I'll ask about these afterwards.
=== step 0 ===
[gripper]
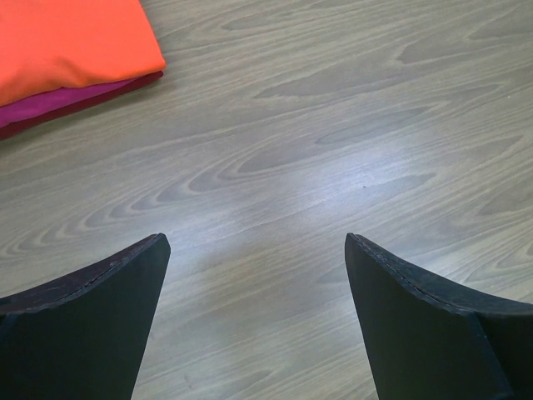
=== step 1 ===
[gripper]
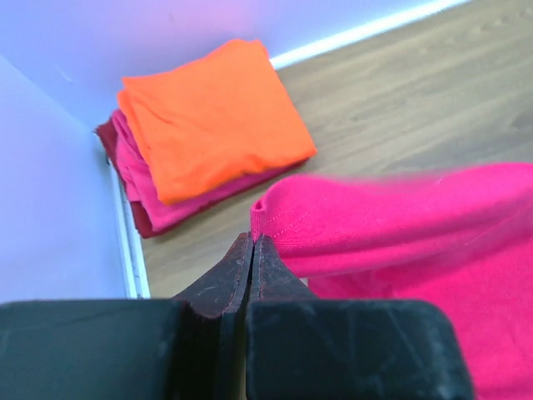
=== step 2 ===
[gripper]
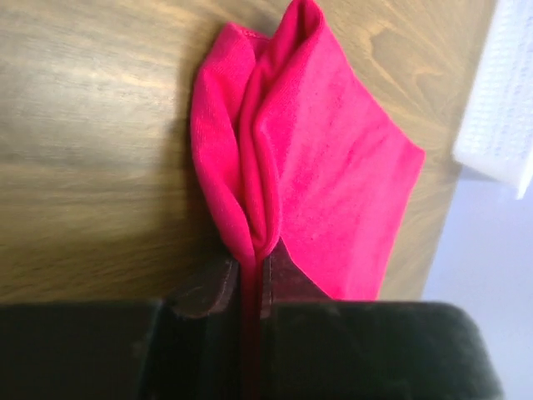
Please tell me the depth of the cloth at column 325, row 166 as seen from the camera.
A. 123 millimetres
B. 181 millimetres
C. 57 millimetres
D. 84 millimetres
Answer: B.
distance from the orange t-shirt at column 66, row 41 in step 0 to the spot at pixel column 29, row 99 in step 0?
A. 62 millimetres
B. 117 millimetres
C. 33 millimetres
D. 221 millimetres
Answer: A.
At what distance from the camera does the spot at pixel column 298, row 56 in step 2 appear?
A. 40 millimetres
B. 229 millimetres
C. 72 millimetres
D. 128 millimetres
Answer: D.
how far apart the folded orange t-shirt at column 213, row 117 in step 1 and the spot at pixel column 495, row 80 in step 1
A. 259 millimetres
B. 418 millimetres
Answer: B.
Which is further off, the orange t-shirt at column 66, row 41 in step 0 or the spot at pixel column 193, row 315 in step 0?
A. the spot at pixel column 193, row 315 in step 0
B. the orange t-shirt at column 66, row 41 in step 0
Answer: A.
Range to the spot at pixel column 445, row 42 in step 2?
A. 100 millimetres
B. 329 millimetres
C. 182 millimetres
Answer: B.
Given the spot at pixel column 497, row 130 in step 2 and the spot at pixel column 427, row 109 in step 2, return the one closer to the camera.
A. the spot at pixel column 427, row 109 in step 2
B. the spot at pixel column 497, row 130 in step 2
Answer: A.
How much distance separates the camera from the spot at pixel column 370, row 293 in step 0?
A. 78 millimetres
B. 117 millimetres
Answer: B.
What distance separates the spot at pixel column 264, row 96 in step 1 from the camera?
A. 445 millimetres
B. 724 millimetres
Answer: A.
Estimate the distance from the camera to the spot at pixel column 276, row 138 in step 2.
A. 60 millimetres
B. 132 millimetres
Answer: B.
